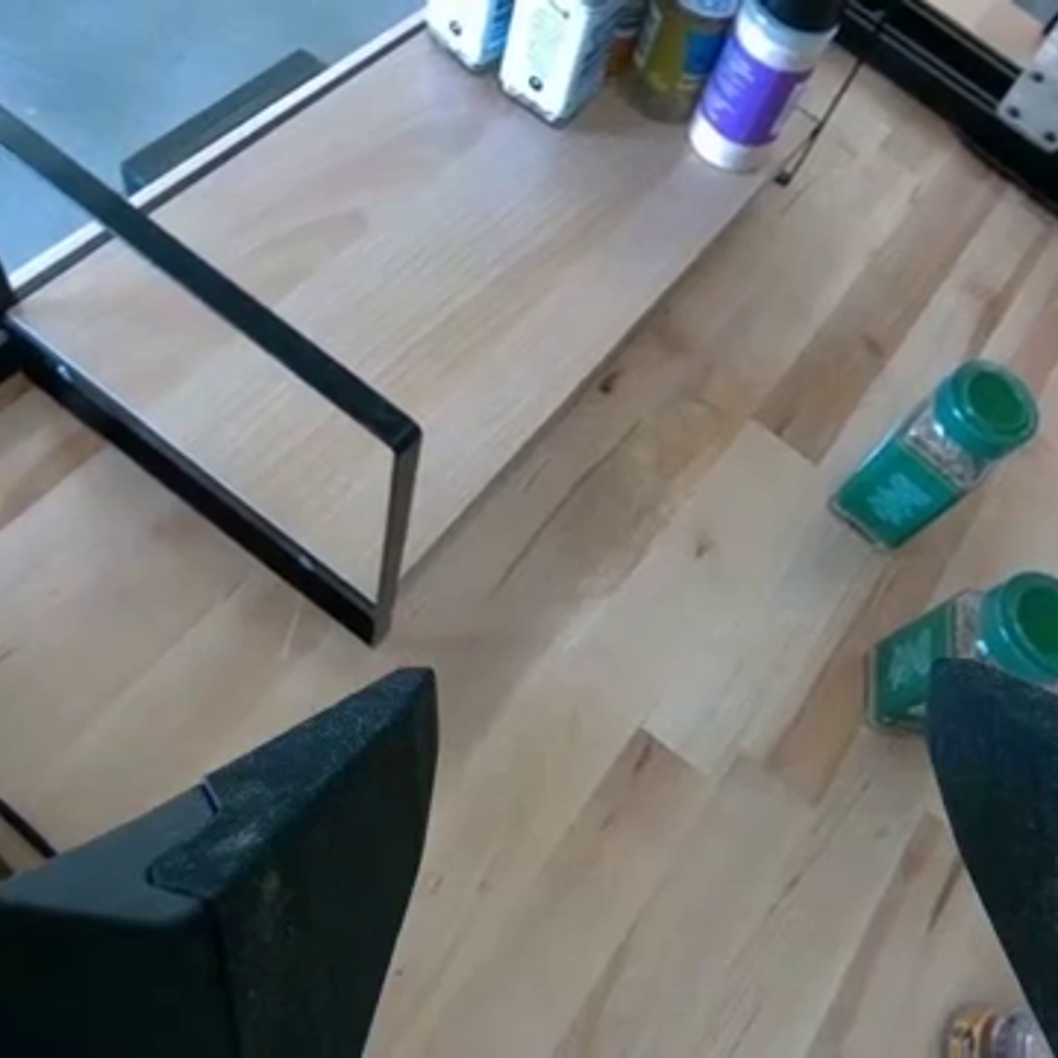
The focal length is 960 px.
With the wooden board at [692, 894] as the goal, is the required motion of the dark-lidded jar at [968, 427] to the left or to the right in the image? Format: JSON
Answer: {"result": "left"}
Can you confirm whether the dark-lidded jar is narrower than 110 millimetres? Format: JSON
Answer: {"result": true}
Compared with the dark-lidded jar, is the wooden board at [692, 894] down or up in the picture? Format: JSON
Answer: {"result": "down"}
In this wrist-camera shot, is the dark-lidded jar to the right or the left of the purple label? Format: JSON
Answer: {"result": "right"}
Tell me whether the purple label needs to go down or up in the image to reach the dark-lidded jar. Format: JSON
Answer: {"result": "down"}
